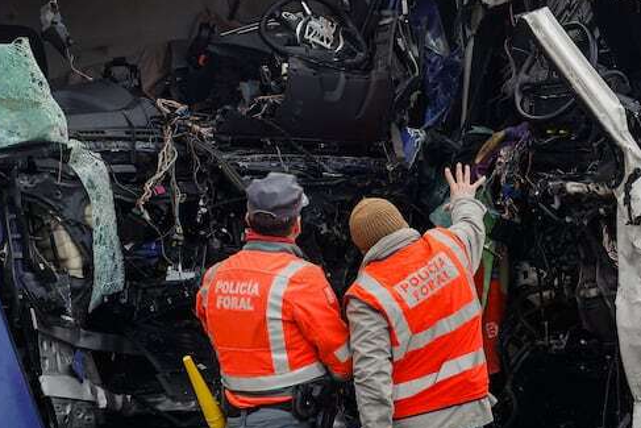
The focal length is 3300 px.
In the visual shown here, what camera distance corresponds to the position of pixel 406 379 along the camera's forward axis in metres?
9.62

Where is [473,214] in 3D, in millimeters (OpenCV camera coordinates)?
(476, 0, 10286)

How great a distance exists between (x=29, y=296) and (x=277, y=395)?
36.6 inches

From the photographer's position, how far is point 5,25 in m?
11.1

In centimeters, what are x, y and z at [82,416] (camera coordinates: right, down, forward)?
(-76, 64, 1047)

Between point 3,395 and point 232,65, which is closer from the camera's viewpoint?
point 3,395

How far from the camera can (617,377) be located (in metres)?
11.3

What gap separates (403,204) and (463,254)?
214 cm

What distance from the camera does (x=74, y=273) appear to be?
10.3 m

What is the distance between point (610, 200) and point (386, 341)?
145cm

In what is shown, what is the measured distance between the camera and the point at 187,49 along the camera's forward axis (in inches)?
475

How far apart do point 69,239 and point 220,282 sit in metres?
0.65

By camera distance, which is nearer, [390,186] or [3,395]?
[3,395]

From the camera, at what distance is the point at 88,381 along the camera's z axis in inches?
415

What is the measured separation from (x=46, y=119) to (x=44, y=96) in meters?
0.08

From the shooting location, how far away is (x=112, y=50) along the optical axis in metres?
12.0

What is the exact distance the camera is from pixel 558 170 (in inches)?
440

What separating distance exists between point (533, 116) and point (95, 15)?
175 centimetres

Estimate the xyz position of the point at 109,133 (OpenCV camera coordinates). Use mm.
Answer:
(-709, -270, 11094)

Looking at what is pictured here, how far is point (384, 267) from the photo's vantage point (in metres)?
9.64
